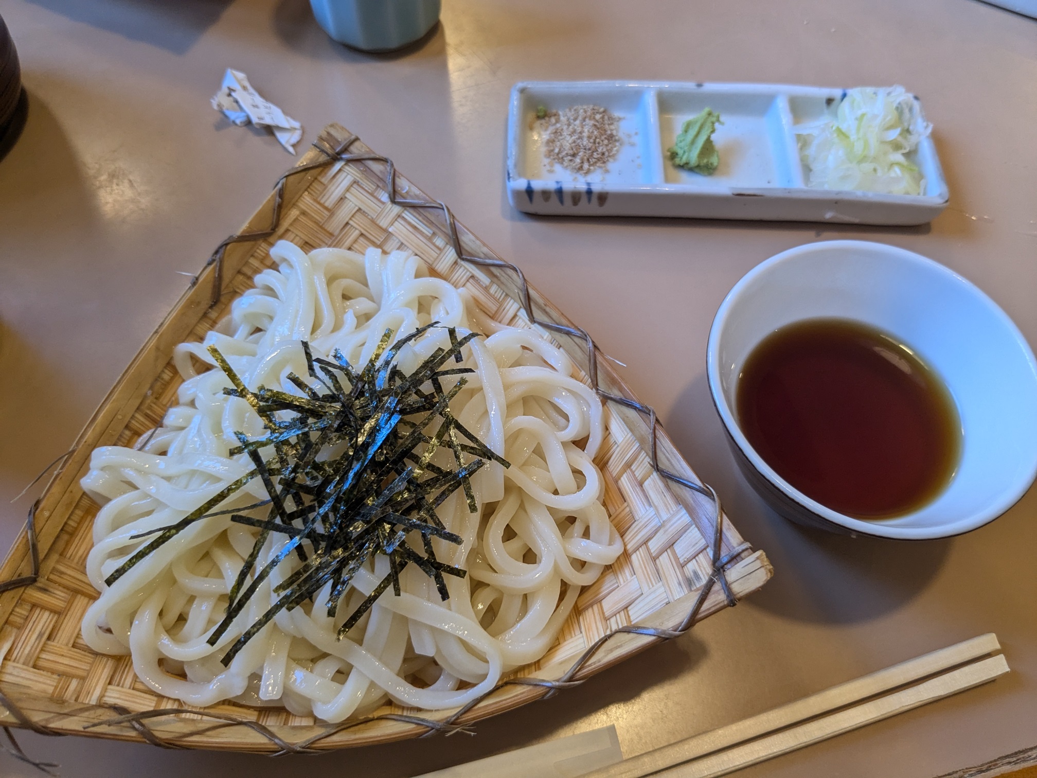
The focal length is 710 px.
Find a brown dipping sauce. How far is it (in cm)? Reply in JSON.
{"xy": [848, 418], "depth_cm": 23.5}
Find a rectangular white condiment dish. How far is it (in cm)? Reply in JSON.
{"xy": [687, 193], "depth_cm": 29.7}
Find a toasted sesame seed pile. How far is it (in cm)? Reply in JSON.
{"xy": [582, 138], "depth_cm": 32.7}
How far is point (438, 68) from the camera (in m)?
0.37
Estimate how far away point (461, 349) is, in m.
0.22
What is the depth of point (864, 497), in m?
0.22
